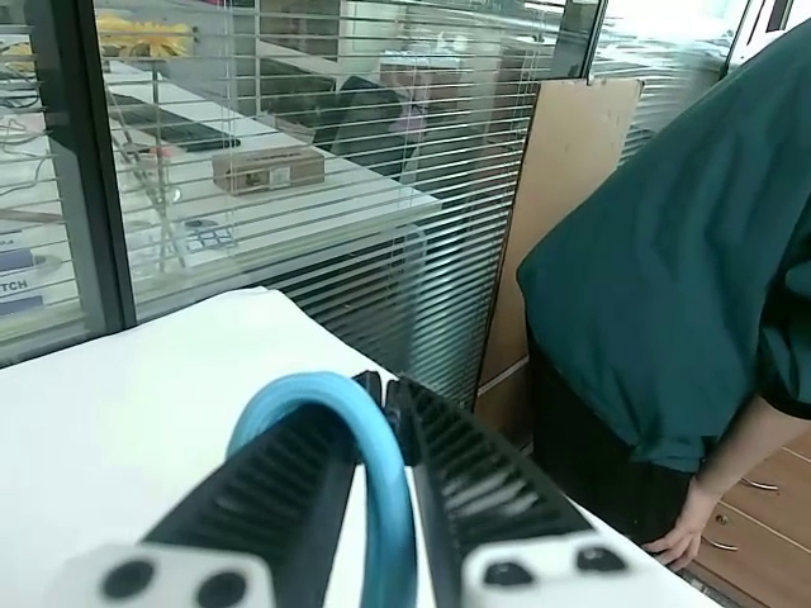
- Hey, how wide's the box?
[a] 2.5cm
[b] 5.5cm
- [b] 5.5cm
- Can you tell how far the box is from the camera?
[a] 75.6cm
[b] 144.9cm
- [a] 75.6cm
